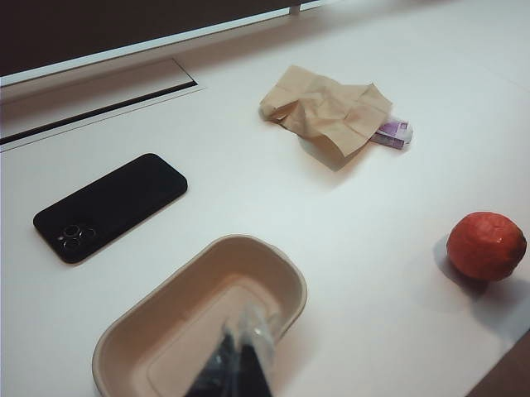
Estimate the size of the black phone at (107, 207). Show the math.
Actual span ≈ 16.5 cm
Opposite edges: (48, 243), (173, 168)
Apparent span = √((173 - 48)² + (243 - 168)²) = 146 px
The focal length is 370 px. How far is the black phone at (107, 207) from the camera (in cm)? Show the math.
Depth = focal length × actual span / apparent span = 370 × 16.5 / 146 = 41.8 cm
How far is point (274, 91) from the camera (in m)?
0.628
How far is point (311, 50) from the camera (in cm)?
73.8
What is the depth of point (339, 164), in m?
0.534
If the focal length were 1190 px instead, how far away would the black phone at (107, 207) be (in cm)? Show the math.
Depth = focal length × actual span / apparent span = 1190 × 16.5 / 146 = 134.5 cm
